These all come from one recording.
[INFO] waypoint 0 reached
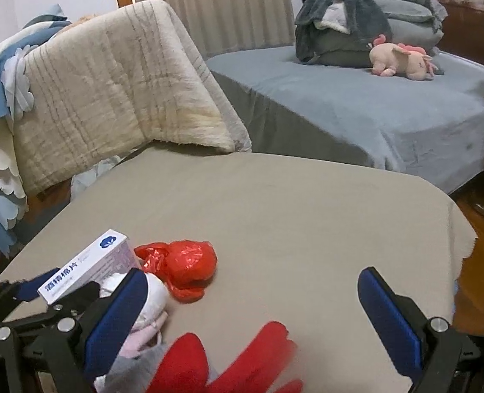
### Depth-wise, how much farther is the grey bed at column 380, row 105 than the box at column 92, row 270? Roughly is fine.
416mm

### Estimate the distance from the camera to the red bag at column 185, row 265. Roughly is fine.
221mm

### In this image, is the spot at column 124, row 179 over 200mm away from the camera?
Yes

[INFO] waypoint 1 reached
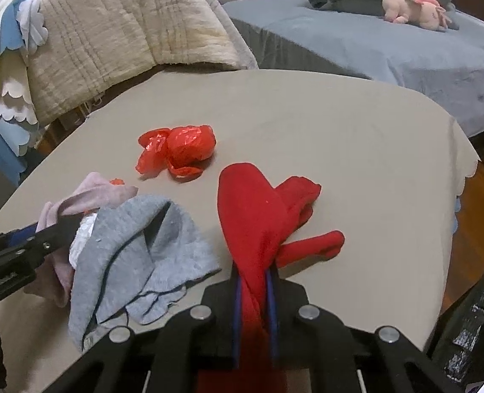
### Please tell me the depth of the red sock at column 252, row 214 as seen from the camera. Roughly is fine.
120mm

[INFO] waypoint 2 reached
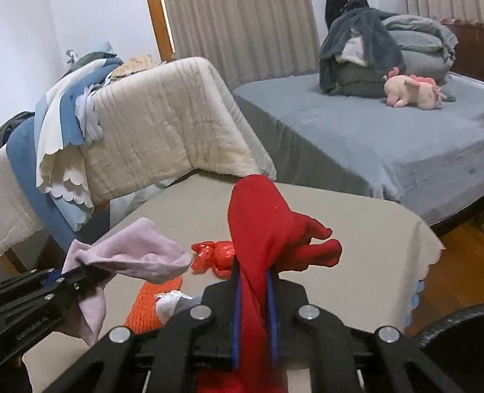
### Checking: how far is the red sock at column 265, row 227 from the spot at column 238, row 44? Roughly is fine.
2543mm

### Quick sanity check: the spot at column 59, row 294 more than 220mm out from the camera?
No

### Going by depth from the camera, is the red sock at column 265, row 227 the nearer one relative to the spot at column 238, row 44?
Yes

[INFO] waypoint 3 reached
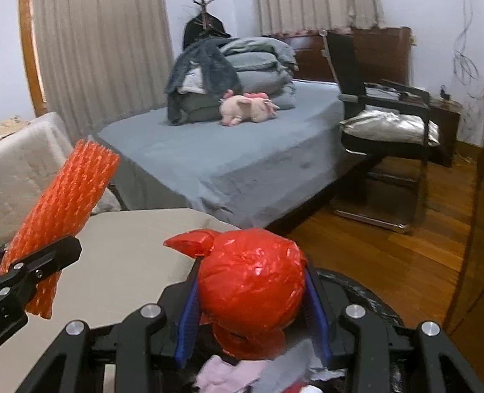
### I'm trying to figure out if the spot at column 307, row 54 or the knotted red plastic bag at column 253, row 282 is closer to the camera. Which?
The knotted red plastic bag at column 253, row 282

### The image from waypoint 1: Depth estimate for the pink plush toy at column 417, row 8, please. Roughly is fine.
658mm

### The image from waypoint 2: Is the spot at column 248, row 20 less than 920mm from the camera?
No

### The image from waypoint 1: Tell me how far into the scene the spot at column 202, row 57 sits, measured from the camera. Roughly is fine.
398mm

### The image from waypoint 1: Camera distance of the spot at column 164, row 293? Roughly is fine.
162mm

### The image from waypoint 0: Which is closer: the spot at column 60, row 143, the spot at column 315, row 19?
The spot at column 60, row 143

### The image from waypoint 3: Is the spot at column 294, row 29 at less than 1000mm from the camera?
No

